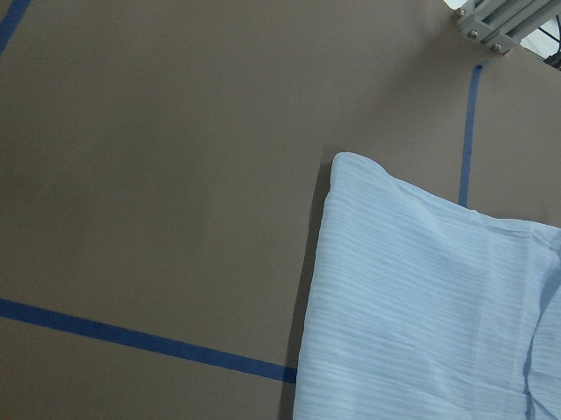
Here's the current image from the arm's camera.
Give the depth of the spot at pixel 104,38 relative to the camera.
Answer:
About 0.305 metres.
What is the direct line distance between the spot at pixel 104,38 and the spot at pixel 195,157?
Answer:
About 0.112 metres.
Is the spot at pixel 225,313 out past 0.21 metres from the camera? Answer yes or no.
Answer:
Yes.
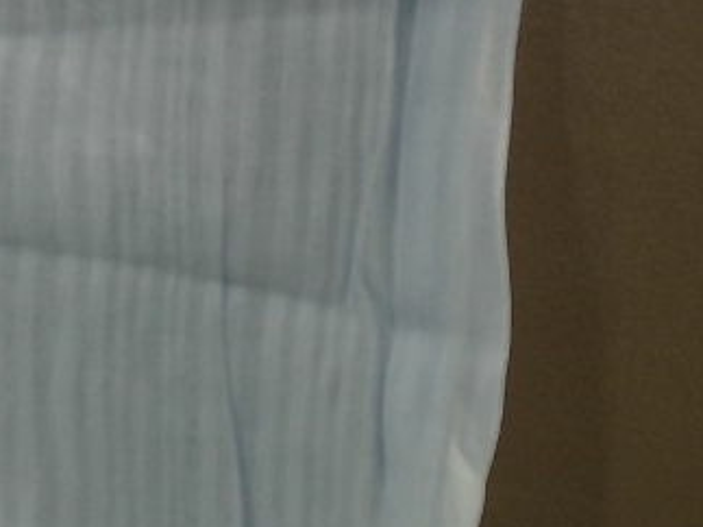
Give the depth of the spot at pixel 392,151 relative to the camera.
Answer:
About 0.151 metres.
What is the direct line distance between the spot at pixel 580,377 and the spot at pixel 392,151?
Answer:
About 0.045 metres.
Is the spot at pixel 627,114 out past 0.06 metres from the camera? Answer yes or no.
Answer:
Yes.
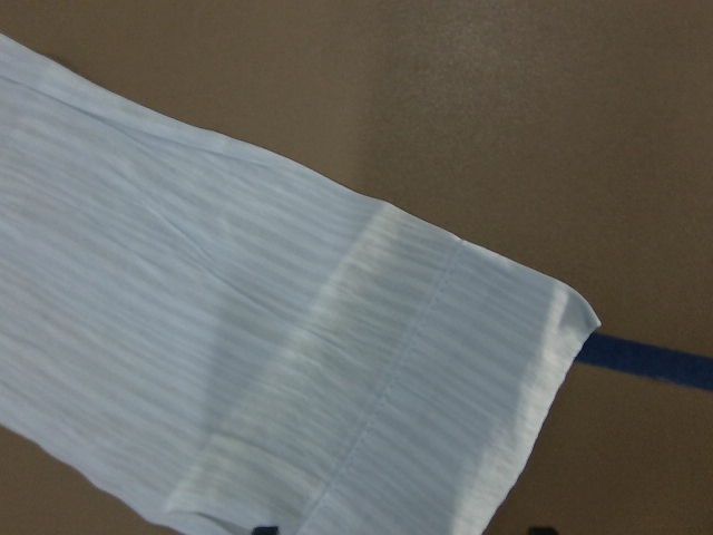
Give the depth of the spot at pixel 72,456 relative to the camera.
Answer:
About 0.169 metres.
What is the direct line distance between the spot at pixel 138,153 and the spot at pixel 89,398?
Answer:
About 0.083 metres.
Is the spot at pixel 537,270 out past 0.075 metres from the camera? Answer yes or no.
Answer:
Yes.
